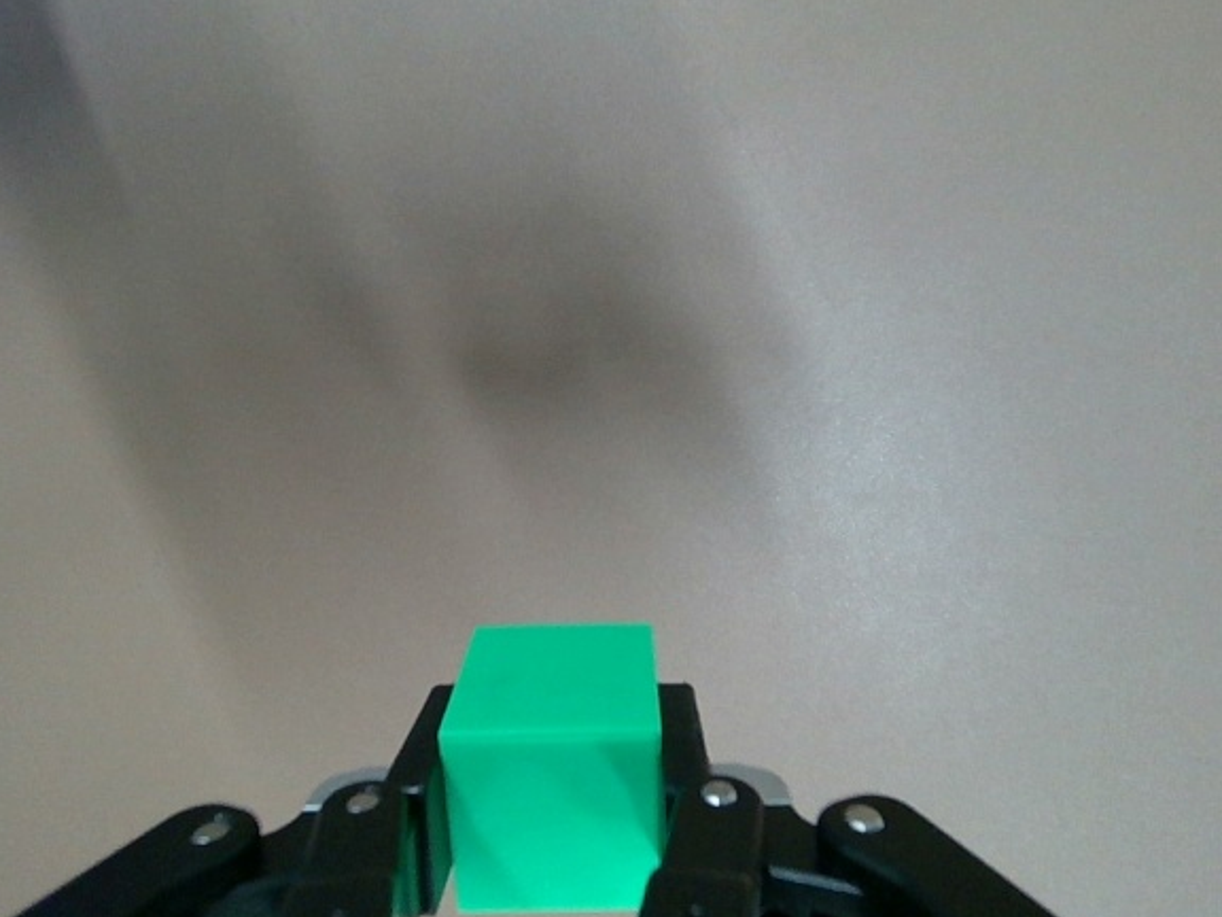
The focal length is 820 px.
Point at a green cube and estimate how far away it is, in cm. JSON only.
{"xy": [554, 792], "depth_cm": 12.4}
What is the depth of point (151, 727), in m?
0.37
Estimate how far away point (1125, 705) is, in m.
0.30
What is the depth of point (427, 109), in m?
0.32
